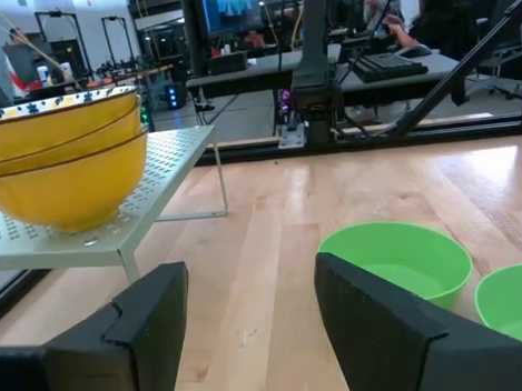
> is the patterned bowl @ (x=0, y=134) more right than the gripper fingers
A. No
B. Yes
A. No
> Compute the distance along the gripper's forward axis from the finger tips to the plain green mini bowl @ (x=407, y=253).
A. 21.2 centimeters
B. 36.7 centimeters
C. 12.3 centimeters
A. 21.2 centimeters
> Operator check: the plain green mini bowl @ (x=407, y=253) left or right of TCP?
A. right
B. left
A. right
> Determine if the end effector, advanced 6 centimeters along its pointing direction, would still be short of the patterned bowl @ (x=0, y=134).
A. No
B. Yes
B. Yes
> Going by the picture from the wrist, should the gripper shift up or shift down to point at the patterned bowl @ (x=0, y=134)?
A. up
B. down
A. up
